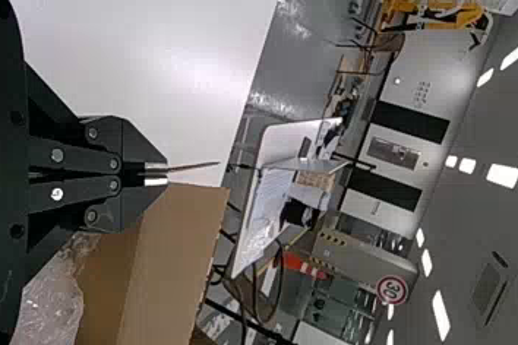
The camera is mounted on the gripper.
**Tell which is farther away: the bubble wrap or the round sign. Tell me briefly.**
It's the round sign.

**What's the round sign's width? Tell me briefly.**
Approximately 0.44 m.

